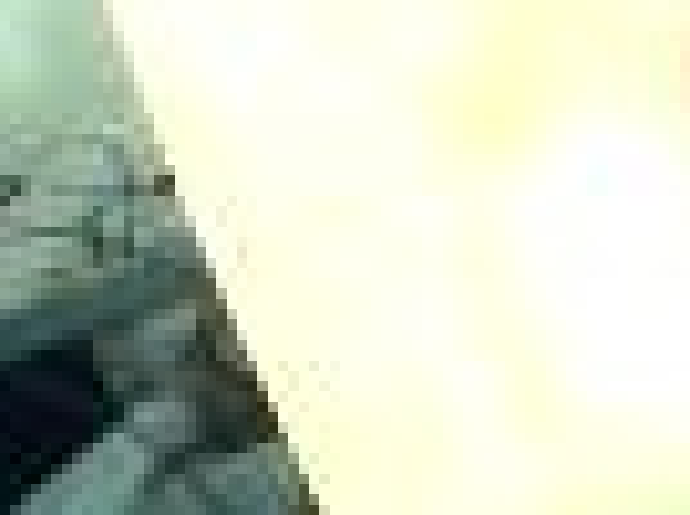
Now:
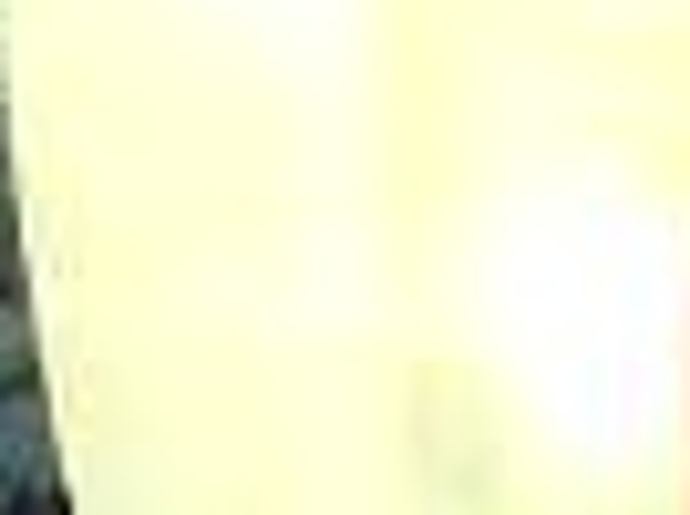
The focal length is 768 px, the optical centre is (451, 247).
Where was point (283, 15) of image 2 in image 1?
out of view
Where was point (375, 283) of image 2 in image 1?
[443, 28]
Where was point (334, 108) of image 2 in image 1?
out of view
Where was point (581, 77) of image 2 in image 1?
out of view
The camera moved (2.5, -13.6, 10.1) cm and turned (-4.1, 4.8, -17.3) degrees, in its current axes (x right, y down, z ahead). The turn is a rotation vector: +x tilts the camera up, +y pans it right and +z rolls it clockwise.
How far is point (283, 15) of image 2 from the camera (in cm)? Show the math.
In image 1: out of view, so can't triangulate
Depth ≈ 24.0 cm
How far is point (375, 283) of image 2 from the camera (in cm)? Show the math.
In image 1: (443, 28)
Lens distortion: small
Corrected for the turn = (443, 28) rotated by (4.1, -4.8, 17.3) degrees = (454, -34)
Parallax in y = -34 − 283 = -317 px
Pixels from centre = -34 − 247 = -281 px
Depth = (focal length × move down − pixels from centre × move ahead) / parallax = (768 × (-13.6) − (-281) × 10.1) / (-317) = (-10444.8 − (-2838.1)) / (-317) = -7606.7 / (-317) = 24.0 cm
